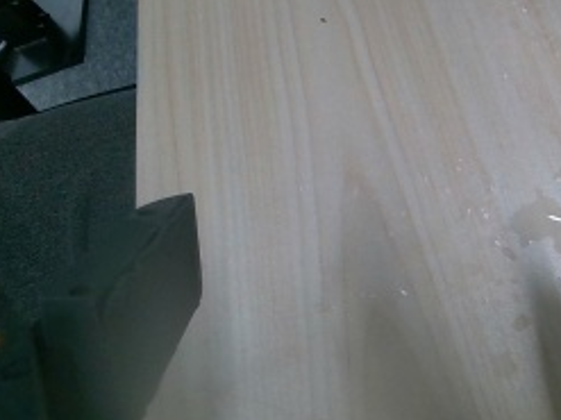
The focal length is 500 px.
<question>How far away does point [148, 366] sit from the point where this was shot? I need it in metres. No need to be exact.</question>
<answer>0.08</answer>
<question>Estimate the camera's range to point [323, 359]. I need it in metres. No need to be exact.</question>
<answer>0.13</answer>
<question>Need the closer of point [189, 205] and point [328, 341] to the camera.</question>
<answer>point [189, 205]</answer>
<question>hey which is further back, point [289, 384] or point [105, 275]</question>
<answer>point [289, 384]</answer>
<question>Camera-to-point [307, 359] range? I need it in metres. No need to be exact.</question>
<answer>0.13</answer>
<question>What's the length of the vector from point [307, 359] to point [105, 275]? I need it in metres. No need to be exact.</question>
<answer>0.07</answer>
